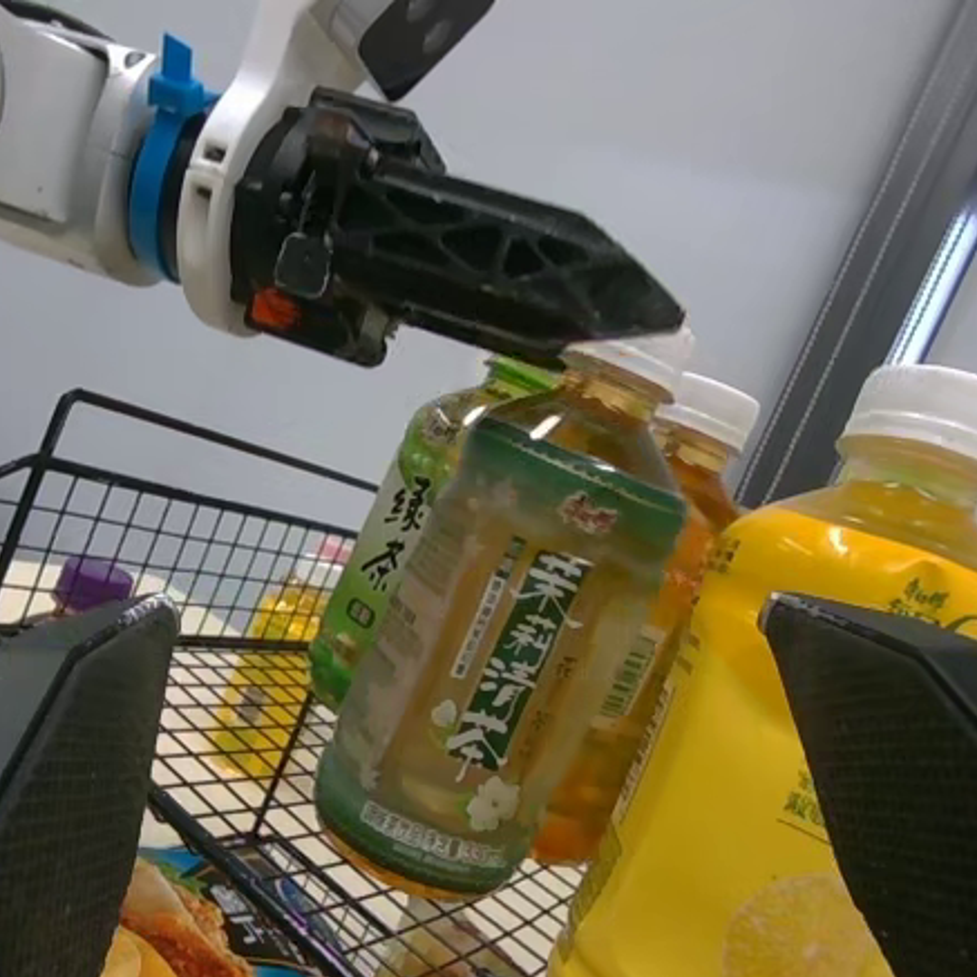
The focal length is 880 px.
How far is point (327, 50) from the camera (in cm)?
23.5
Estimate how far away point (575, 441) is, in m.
0.200
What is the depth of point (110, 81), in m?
0.232
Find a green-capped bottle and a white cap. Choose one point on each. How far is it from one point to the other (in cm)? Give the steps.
Green-capped bottle: at (428, 459), depth ≈ 29.9 cm
White cap: at (969, 414), depth ≈ 16.7 cm
Difference across the image ≈ 10.2 cm
Depth difference = 29.9 - 16.7 = 13.2 cm
Distance = √(difference across the image² + depth difference²) = √(10.2² + 13.2²) = 16.7 cm
